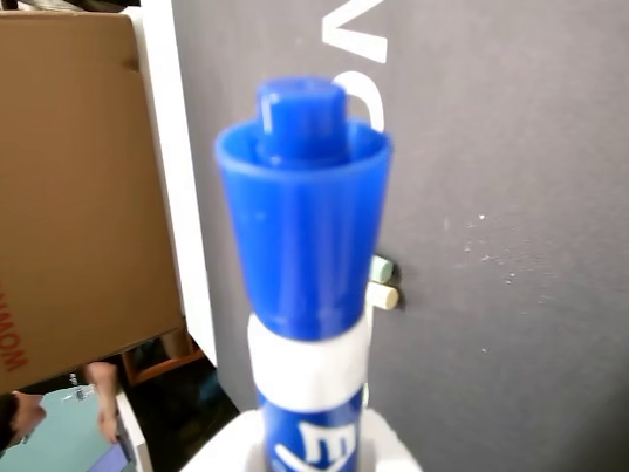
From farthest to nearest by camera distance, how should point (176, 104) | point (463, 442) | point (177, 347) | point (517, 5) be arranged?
point (177, 347) → point (176, 104) → point (463, 442) → point (517, 5)

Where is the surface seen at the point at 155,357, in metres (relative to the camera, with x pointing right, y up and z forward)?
(-0.600, -0.460, 1.558)

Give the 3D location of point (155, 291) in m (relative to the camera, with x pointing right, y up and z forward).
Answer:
(-0.207, -0.072, 0.538)

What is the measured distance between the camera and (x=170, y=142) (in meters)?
0.369

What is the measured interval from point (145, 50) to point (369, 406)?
414mm

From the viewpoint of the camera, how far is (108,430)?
5.384ft

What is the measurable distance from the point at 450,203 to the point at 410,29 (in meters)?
0.059

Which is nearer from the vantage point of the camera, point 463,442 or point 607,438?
point 607,438

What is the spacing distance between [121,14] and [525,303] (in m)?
0.471

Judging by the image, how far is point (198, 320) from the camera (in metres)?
0.423

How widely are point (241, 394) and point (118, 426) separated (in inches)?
62.14

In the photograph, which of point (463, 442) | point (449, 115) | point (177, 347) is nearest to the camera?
point (449, 115)

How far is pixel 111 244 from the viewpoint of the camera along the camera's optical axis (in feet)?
1.597

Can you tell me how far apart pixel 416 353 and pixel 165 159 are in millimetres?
311

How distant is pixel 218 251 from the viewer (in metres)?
0.334

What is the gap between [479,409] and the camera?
0.485 ft

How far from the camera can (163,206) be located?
51.2 cm

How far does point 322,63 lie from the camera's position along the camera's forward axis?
0.176 m

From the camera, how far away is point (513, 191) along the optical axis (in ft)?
0.391

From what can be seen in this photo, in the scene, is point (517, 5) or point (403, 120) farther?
point (403, 120)

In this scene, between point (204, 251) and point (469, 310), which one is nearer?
point (469, 310)

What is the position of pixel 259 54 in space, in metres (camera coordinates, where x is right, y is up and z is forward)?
(-0.029, 0.096, 0.217)

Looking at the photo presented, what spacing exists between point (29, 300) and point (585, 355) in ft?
1.700
